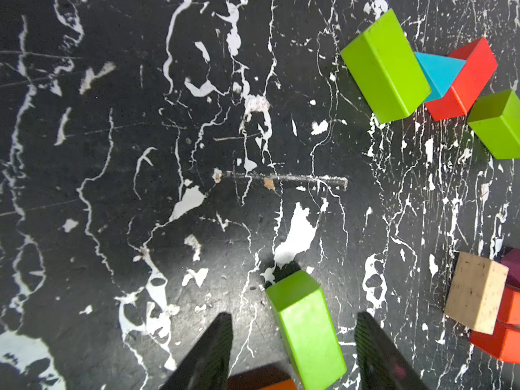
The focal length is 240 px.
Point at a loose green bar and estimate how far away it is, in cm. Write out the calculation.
Pixel: (305, 329)
Endpoints: (284, 341), (333, 324)
Size in the image = sqrt((333 - 284)^2 + (341 - 324)^2) = 52 px
Actual size: about 3.0 cm
Distance from the camera = focal length * actual size / size in the image = 240 * 3.0 / 52 = 13.8 cm
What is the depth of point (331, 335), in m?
0.148
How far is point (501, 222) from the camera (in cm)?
26.1
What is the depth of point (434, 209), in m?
0.220
